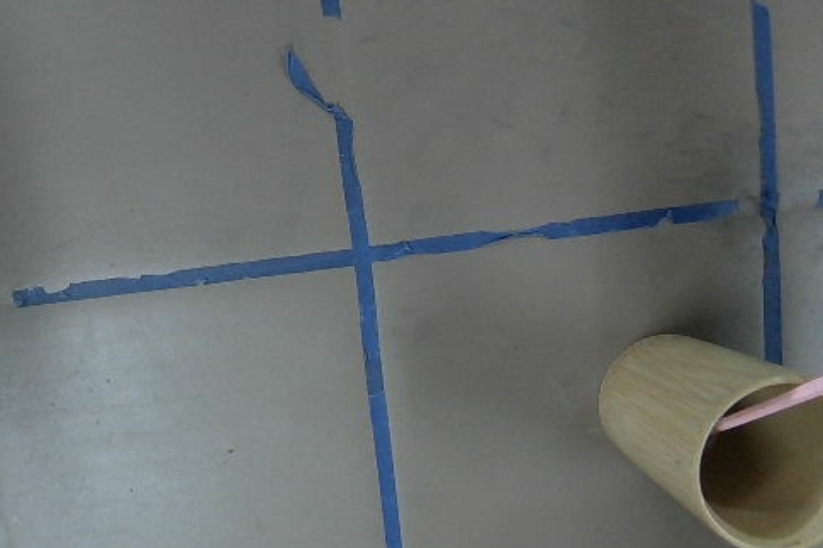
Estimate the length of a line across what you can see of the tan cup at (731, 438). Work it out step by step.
Physical span ≈ 7.6 cm
Endpoints: (697, 515), (766, 363)
Span in the image = √((766 − 697)² + (515 − 363)²) = 167 px
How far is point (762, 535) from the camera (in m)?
0.363
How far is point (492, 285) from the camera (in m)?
0.465
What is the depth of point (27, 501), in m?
0.491
